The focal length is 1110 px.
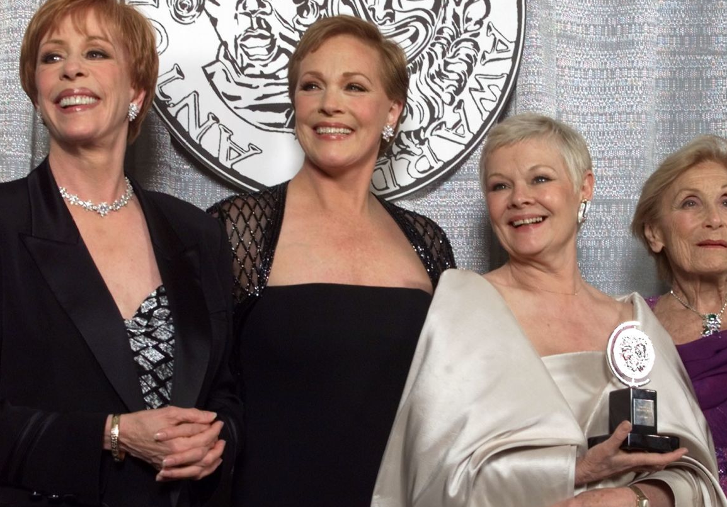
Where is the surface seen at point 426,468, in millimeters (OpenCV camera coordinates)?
(125, 423, 2171)

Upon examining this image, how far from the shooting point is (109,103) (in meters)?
2.34

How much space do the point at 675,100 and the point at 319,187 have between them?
138 centimetres

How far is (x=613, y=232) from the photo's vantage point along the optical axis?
3.33 m

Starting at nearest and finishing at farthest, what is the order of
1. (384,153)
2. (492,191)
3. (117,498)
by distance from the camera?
(117,498) → (492,191) → (384,153)

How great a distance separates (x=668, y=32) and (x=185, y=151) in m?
1.59

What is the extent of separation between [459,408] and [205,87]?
133cm

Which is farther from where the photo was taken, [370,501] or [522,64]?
[522,64]

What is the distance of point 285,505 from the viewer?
2397 millimetres

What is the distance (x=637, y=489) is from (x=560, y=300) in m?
0.47

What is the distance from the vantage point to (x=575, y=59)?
344cm

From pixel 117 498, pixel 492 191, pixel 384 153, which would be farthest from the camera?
pixel 384 153

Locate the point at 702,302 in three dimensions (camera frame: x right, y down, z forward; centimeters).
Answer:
(86, 12, 278)

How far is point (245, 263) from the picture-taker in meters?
2.52

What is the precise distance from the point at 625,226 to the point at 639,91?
0.42m

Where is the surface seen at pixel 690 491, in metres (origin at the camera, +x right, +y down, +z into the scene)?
(0.65, 0.48, 2.19)

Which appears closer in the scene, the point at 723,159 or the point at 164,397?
the point at 164,397

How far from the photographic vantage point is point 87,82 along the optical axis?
2.31m

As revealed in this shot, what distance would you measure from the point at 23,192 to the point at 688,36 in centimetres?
222

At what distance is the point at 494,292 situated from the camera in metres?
2.33

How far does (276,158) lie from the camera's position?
311 centimetres

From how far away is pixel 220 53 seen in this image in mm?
3106

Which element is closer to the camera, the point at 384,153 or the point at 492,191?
the point at 492,191
